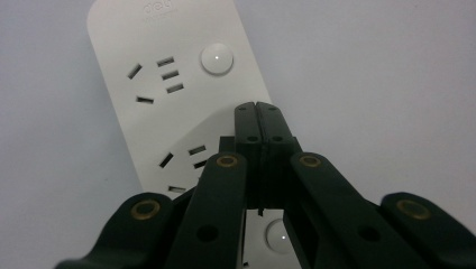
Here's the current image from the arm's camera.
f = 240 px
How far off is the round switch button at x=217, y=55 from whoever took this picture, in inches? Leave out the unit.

4

